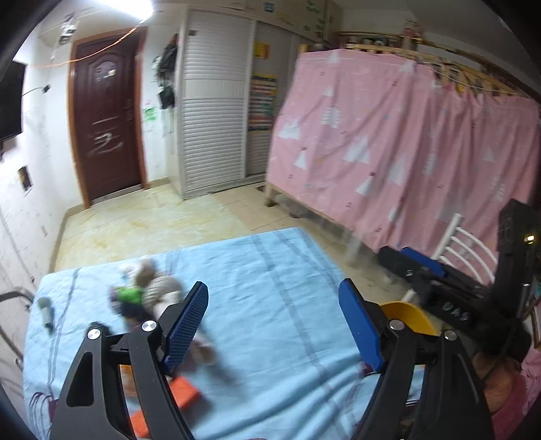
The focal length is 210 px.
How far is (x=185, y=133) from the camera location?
166.3cm

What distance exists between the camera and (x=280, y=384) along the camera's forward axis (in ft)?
0.601

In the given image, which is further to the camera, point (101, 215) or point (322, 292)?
point (101, 215)

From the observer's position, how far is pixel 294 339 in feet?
0.773

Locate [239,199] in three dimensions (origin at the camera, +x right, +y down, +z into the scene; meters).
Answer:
(-0.336, -0.320, 2.119)

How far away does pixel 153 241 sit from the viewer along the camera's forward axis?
1452 mm

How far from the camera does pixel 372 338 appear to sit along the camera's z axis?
0.069 metres

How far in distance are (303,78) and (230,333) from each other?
6.027ft

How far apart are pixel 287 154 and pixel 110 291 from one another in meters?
1.645

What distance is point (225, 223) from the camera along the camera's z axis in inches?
69.08

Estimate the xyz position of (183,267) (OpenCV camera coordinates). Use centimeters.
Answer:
(-14.3, 6.0, 31.4)

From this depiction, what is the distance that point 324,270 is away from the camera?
34.0 cm

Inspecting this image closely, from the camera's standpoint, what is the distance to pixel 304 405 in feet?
0.528

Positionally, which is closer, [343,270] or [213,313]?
[213,313]

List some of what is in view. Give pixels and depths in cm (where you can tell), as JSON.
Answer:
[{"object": "green scrap", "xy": [130, 294], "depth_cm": 21.3}, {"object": "crumpled beige wad", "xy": [162, 288], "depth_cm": 21.6}, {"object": "small grey tube", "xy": [46, 310]}, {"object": "blue tablecloth", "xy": [277, 271], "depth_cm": 33.1}, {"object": "pink curtain", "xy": [406, 152], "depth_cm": 100.4}, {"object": "yellow bin", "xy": [406, 313], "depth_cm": 41.2}]

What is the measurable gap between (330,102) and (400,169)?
0.710 m

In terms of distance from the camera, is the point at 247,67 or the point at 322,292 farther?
the point at 247,67

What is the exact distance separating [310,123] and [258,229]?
959mm
